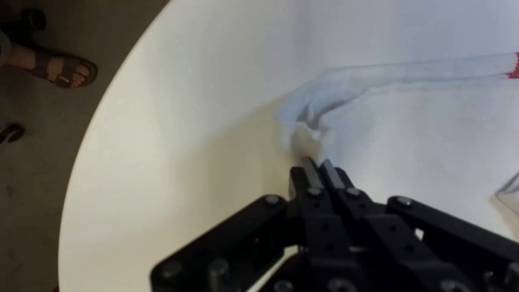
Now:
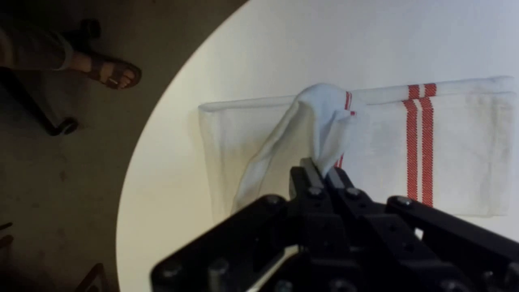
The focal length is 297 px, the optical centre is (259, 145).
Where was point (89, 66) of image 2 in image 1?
[32, 62]
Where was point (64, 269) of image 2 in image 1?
out of view
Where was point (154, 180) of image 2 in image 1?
[107, 198]
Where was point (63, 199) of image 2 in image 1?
[11, 217]
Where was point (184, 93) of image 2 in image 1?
[142, 78]
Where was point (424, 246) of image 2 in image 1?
on the gripper
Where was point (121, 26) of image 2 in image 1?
[70, 16]
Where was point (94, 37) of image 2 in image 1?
[38, 28]
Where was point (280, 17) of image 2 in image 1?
out of view
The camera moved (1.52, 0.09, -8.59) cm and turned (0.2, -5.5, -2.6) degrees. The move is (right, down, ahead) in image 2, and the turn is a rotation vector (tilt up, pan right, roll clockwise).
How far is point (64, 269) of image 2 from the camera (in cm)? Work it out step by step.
Same point in image 1: out of view, so can't triangulate
Depth by eye ≈ 154.7 cm
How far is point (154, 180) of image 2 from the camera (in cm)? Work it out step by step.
Same point in image 1: (107, 198)
Lens distortion: small
Corrected for the turn = (107, 198) rotated by (-0.2, 5.5, 2.6) degrees = (139, 191)
Parallax in x = 139 − 154 = -15 px
Pixels from centre = 139 − 259 = -120 px
Depth = (focal length × move right − pixels from centre × move ahead) ÷ parallax = (297 × 1.52 − (-120) × (-8.59)) ÷ (-15) = (451.44 − 1030.8) ÷ (-15) = -579.36 ÷ (-15) = 38.6 cm
